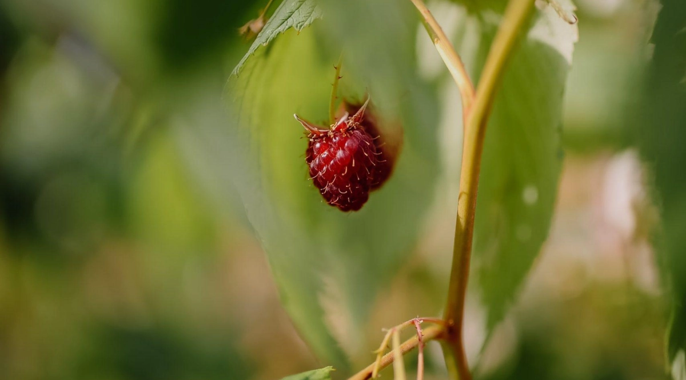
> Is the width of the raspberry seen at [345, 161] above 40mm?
No.
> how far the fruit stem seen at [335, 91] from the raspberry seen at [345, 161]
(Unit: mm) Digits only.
18
